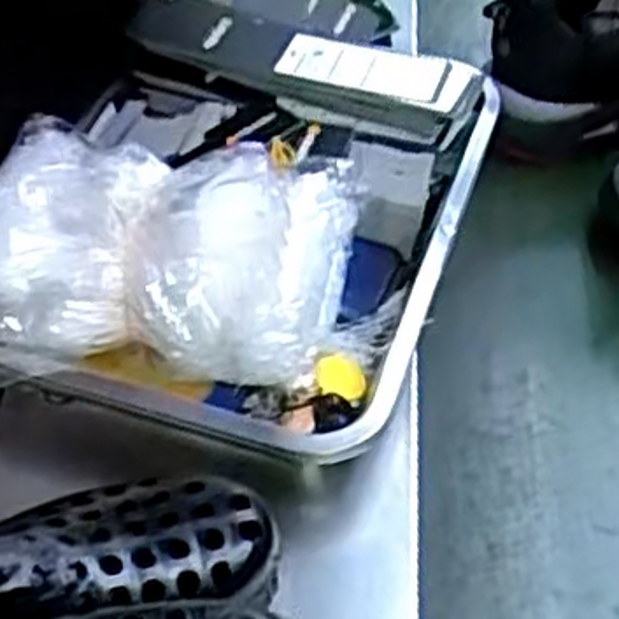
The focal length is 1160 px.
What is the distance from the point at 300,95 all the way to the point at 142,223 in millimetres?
184

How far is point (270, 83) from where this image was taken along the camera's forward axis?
0.75 metres

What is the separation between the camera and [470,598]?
0.60 m

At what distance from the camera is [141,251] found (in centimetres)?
61.3

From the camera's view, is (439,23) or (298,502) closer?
(298,502)

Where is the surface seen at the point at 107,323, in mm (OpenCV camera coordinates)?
(-109, 8, 625)

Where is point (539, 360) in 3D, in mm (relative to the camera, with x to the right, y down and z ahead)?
(145, 32, 736)

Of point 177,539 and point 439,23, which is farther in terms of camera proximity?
point 439,23

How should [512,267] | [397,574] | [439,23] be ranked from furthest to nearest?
[439,23] → [512,267] → [397,574]

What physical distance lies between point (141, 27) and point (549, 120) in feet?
0.97

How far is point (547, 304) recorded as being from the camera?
776 millimetres

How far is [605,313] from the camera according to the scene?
0.76 m

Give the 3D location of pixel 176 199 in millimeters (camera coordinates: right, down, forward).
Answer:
(-70, -58, 611)

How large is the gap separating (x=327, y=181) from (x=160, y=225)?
0.303 feet

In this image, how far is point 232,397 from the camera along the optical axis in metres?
0.64

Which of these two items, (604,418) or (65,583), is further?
(604,418)

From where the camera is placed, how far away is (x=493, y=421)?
689 millimetres

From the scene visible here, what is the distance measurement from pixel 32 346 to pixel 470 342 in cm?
27.8

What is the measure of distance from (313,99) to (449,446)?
24.2cm

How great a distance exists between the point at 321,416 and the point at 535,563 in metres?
0.14

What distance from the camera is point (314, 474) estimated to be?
0.65 meters

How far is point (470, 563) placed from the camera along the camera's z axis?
61.6cm

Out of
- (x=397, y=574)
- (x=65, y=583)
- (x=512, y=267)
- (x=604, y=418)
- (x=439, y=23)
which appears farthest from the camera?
(x=439, y=23)
